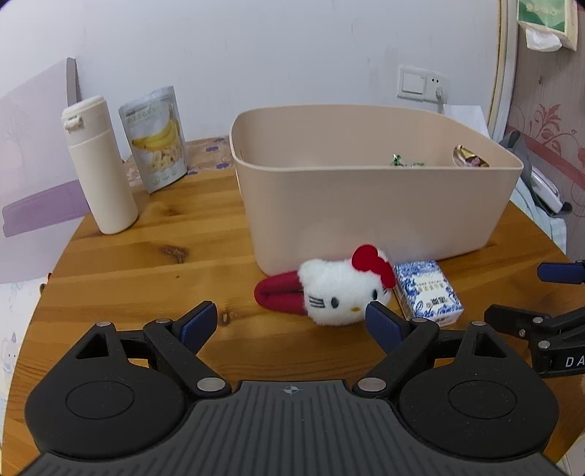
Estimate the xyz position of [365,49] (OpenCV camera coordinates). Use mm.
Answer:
(175, -447, 512)

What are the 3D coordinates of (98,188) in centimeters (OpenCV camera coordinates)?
(-23.4, -6.2, 26.8)

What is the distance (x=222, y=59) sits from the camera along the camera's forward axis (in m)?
0.479

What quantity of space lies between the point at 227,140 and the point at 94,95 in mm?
357

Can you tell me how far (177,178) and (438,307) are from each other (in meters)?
0.410

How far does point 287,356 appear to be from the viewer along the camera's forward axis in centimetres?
19.1

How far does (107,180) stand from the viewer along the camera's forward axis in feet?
0.887

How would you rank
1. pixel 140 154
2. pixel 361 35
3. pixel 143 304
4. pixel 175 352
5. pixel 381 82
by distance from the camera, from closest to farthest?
pixel 175 352 → pixel 143 304 → pixel 140 154 → pixel 361 35 → pixel 381 82

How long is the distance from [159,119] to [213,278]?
0.921 ft

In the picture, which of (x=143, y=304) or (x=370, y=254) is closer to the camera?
(x=370, y=254)

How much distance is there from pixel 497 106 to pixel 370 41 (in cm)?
50.0

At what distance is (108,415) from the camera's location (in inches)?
1.62

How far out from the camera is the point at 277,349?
196mm

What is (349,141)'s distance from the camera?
35.2cm

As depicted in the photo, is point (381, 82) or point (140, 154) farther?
point (381, 82)

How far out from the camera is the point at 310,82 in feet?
1.803

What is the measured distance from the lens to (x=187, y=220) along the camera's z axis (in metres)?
0.329

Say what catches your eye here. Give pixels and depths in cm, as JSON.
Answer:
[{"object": "white Hello Kitty plush", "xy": [336, 289], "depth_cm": 18.7}, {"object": "blue-and-white patterned box", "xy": [428, 293], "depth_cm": 20.5}, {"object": "banana-chip pouch", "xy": [155, 139], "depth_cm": 36.5}, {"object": "cream bottle", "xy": [99, 168], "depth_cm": 25.6}, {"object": "beige plastic bin", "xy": [366, 205], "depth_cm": 18.1}, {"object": "round wooden table", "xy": [154, 264], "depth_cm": 26.9}]
